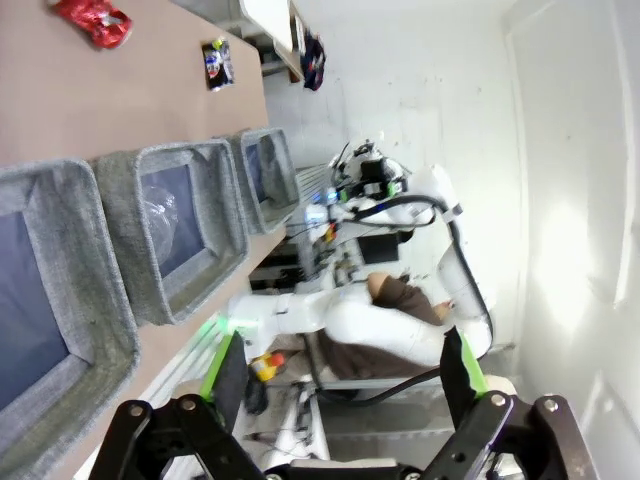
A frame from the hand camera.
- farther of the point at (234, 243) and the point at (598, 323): point at (598, 323)
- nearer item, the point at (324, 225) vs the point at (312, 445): point at (312, 445)
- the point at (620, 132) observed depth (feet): 5.2
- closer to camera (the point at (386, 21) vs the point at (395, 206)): point at (395, 206)
